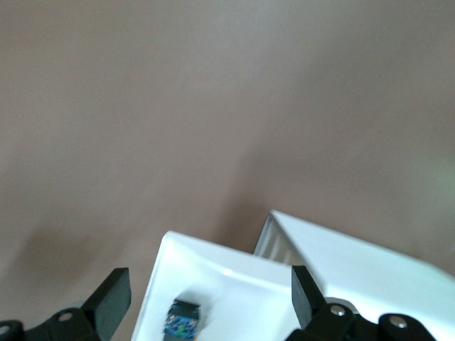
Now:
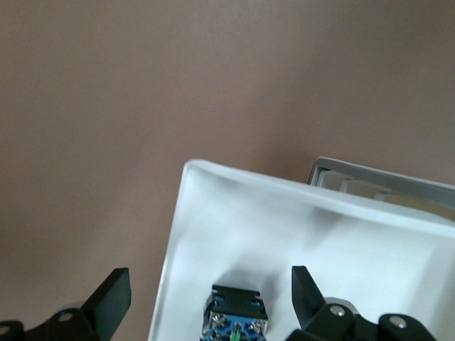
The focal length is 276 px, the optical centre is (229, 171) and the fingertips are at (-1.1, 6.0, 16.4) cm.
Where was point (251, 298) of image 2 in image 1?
[193, 308]
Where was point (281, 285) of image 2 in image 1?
[212, 303]
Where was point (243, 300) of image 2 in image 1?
[189, 308]
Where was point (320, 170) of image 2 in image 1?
[270, 220]
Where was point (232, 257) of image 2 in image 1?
[187, 285]
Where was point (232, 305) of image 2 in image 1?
[182, 310]
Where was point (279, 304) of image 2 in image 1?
[210, 314]
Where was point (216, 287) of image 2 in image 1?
[176, 300]
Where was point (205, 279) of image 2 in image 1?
[170, 296]
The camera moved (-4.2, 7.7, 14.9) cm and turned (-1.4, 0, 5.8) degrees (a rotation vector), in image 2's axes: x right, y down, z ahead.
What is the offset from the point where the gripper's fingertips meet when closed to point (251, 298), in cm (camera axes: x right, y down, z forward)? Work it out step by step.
Match in image 1: (193, 308)
Lens distortion: small
Corrected for the turn = (193, 308) rotated by (1.4, 0, -5.8) degrees = (207, 303)
Parallax in x = 207 - 251 = -44 px
Pixels from centre = 207 - 229 = -22 px
Depth = (focal length * move right - pixels from centre * move ahead) / parallax = (276 * (-4.2) - (-22) * 14.9) / (-44) = (-1159.2 - (-327.8)) / (-44) = -831.4 / (-44) = 18.9 cm
Right of the camera = (x - centre x) * depth / focal length = (251 - 229) * 18.9 / 276 = 1.5 cm
Down from the camera = (y - centre y) * depth / focal length = (298 - 171) * 18.9 / 276 = 8.7 cm
From the fingertips = (right, down, depth) - fingertips = (1.5, 8.7, 18.9) - (-1.1, 6.0, 16.4) = (2.6, 2.7, 2.5) cm
Would the fingertips close on that exact spot? no
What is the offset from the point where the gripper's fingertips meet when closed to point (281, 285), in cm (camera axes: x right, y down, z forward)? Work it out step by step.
Match in image 1: (212, 303)
Lens distortion: small
Corrected for the turn = (212, 303) rotated by (1.4, 0, -5.8) degrees = (225, 296)
Parallax in x = 225 - 281 = -56 px
Pixels from centre = 225 - 229 = -4 px
Depth = (focal length * move right - pixels from centre * move ahead) / parallax = (276 * (-4.2) - (-4) * 14.9) / (-56) = (-1159.2 - (-59.6)) / (-56) = -1099.6 / (-56) = 19.6 cm
Right of the camera = (x - centre x) * depth / focal length = (281 - 229) * 19.6 / 276 = 3.7 cm
Down from the camera = (y - centre y) * depth / focal length = (285 - 171) * 19.6 / 276 = 8.1 cm
From the fingertips = (right, down, depth) - fingertips = (3.7, 8.1, 19.6) - (-1.1, 6.0, 16.4) = (4.8, 2.1, 3.2) cm
Would the fingertips close on that exact spot? no
